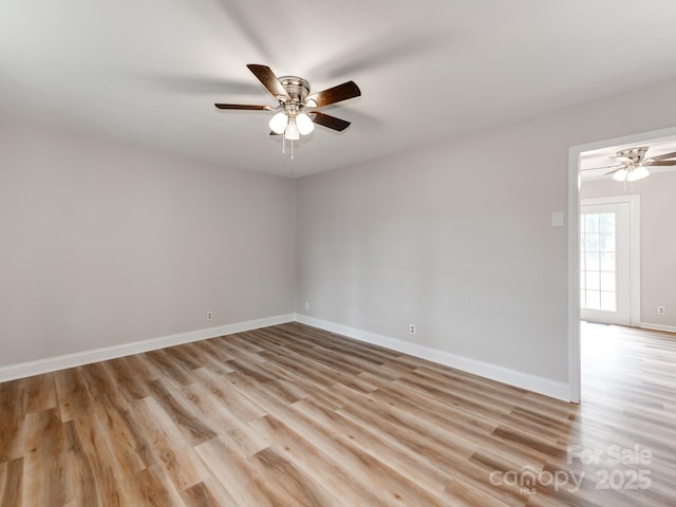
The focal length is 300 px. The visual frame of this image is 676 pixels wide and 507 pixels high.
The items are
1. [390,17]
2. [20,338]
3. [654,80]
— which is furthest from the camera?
[20,338]

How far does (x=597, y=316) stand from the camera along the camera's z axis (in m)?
5.30

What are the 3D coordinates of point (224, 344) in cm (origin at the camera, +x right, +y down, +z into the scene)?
(-155, 125, 410)

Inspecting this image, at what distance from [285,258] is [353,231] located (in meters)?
1.49

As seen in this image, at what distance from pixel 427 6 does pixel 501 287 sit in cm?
251

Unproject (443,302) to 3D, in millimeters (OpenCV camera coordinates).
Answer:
(1216, 569, 3471)

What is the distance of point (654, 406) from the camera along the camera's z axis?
2520mm

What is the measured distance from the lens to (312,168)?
15.4 feet

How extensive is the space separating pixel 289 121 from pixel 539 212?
2.38m

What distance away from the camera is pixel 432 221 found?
357 centimetres

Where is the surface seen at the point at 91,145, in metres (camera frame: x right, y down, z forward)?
(-2.85, -1.25, 3.46)

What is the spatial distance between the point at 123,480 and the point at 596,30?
3.73m

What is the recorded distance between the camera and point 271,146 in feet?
12.1

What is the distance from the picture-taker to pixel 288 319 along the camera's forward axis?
17.5ft

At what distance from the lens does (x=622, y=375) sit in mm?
3111

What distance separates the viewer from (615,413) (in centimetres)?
242

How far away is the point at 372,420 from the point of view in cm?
234

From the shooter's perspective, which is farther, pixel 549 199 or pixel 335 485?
pixel 549 199

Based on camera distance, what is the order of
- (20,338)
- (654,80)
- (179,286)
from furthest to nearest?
(179,286), (20,338), (654,80)

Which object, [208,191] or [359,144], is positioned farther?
[208,191]

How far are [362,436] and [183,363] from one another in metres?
2.35

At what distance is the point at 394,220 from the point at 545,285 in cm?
182

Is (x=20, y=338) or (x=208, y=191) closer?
(x=20, y=338)
